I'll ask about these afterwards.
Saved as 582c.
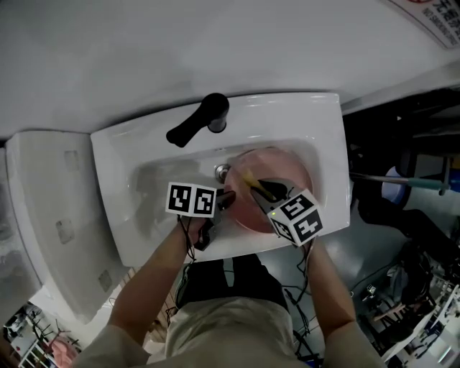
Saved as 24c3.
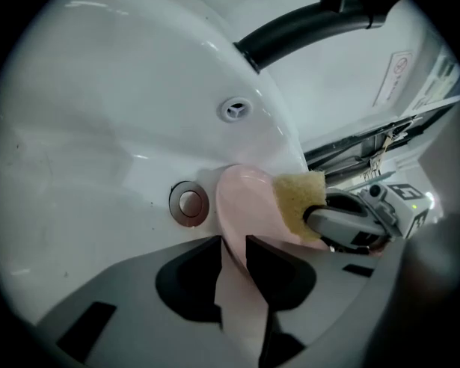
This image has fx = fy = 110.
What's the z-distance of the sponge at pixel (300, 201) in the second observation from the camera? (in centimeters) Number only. 11.0
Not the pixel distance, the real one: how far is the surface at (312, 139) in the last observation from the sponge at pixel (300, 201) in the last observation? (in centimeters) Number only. 46.4
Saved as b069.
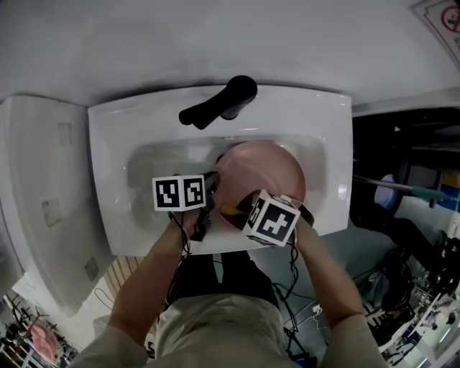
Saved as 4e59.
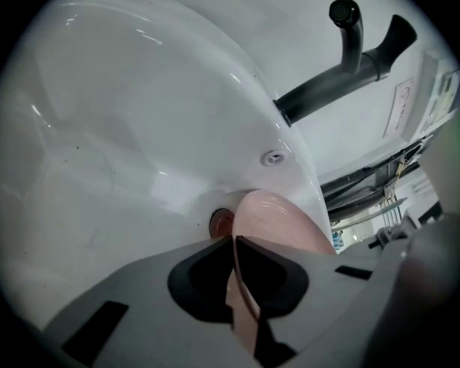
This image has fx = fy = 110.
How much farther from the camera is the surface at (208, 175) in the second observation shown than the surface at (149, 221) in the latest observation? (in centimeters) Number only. 7.1
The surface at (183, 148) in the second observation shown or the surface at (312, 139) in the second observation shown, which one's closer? surface at (183, 148) in the second observation shown
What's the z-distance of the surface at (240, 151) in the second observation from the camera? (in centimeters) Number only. 16.7
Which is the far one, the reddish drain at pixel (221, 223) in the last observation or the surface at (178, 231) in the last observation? reddish drain at pixel (221, 223) in the last observation
